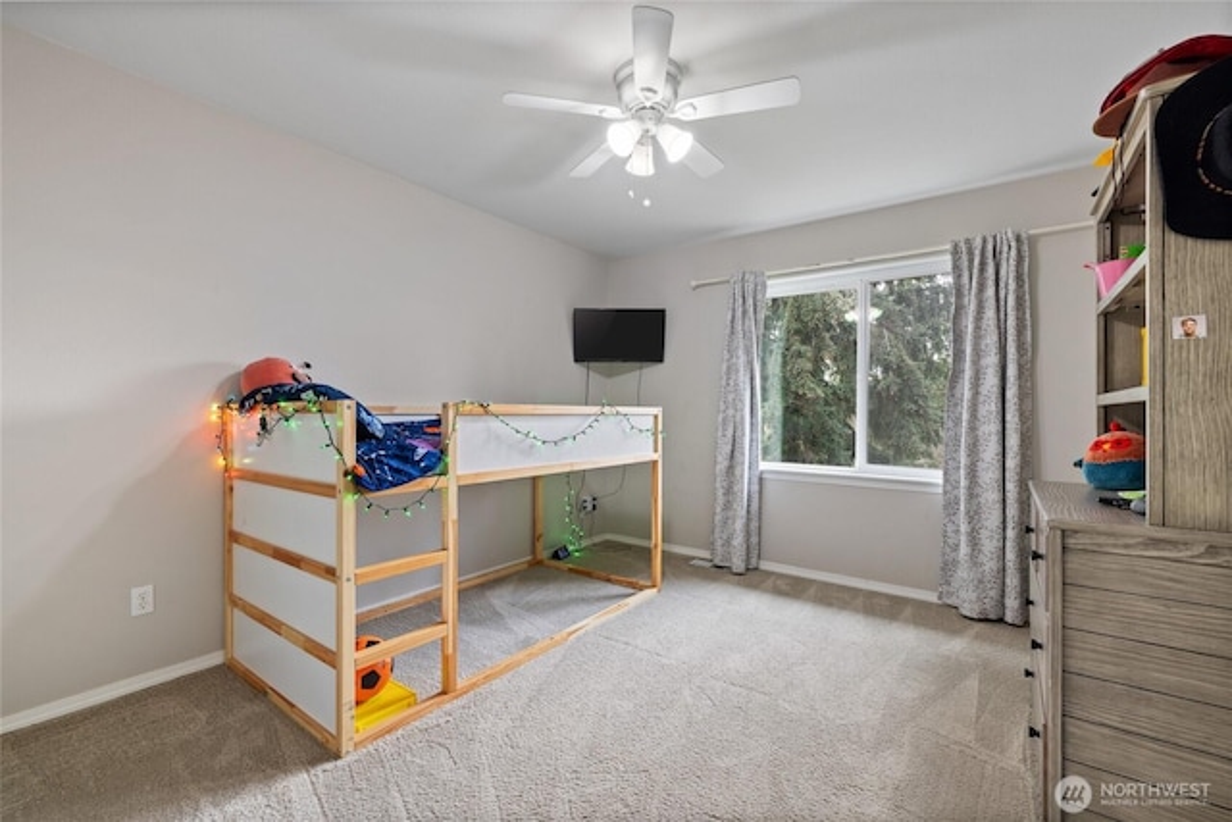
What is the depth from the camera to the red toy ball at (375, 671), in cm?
184.8
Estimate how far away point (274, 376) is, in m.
2.145
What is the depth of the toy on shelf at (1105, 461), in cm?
142.7
